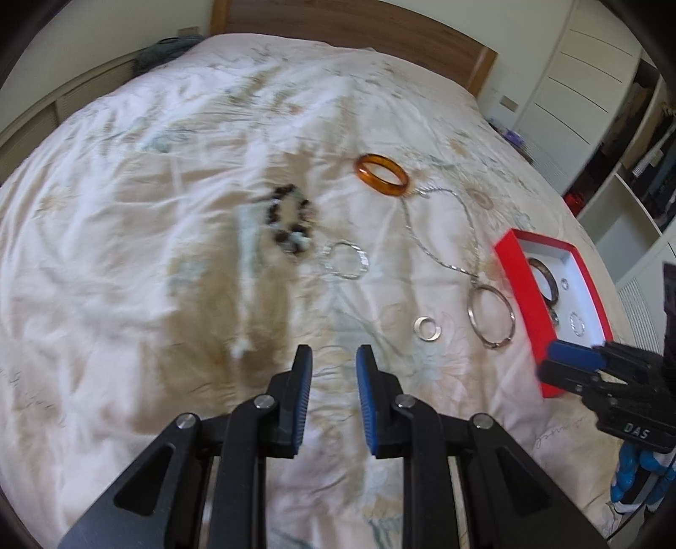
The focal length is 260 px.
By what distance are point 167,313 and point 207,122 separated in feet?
0.959

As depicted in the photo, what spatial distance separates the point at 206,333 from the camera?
0.147 metres

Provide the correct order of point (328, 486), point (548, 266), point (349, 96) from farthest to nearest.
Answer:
point (349, 96)
point (548, 266)
point (328, 486)

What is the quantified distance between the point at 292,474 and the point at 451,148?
58.0cm

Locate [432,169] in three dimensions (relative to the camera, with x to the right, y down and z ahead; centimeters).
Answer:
(14.5, -17.1, 34.0)

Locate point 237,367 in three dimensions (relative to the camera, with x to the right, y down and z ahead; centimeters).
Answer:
(-6.1, 5.2, 15.0)

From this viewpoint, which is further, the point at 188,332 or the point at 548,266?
the point at 548,266

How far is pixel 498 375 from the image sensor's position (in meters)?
0.199

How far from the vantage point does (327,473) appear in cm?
12.8

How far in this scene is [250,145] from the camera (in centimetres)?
26.9

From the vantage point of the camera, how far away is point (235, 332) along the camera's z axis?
158mm

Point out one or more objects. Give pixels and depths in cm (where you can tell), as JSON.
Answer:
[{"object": "red box", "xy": [537, 313], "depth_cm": 21.5}, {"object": "small ring", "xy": [427, 328]}]

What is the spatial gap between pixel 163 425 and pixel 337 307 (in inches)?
5.67

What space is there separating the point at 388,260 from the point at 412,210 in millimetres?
94

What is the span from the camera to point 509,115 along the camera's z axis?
1378mm

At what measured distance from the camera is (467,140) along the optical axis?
0.541 meters

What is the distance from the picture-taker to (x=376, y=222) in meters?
0.253

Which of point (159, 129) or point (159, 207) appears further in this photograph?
point (159, 129)
